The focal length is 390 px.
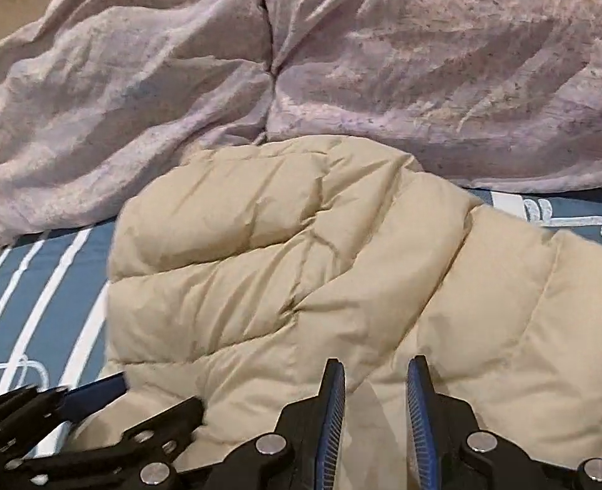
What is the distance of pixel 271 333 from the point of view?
147 mm

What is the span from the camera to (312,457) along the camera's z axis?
7.3 cm

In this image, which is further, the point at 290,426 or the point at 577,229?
the point at 577,229

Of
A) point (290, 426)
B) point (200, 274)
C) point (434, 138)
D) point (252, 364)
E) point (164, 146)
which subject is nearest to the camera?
point (290, 426)

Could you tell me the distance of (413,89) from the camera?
0.991ft

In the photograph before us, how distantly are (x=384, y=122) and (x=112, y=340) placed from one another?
0.911 feet

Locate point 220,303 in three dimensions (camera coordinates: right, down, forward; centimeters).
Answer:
(-3.5, 2.5, 16.3)

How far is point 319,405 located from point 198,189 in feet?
0.450

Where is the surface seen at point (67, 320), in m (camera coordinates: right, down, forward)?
(-0.261, 0.075, 0.360)

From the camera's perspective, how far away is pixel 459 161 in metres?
0.319

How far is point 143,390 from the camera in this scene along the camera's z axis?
7.52 inches

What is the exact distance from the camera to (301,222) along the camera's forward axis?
0.160 m

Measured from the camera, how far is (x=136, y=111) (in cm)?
40.5

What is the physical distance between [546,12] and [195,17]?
1.085 feet

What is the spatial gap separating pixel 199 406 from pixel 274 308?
0.067 meters

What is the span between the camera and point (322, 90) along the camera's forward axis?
0.347m

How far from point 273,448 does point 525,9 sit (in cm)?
32.2

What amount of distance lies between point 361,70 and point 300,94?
7.5cm

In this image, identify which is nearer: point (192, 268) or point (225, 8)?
point (192, 268)

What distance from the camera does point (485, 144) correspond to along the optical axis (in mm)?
298

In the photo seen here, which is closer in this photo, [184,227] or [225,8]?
[184,227]

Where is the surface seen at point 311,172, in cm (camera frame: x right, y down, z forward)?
(0.4, -3.1, 16.5)

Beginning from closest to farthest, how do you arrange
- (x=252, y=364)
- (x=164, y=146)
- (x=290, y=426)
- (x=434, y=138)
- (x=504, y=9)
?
(x=290, y=426)
(x=252, y=364)
(x=504, y=9)
(x=434, y=138)
(x=164, y=146)
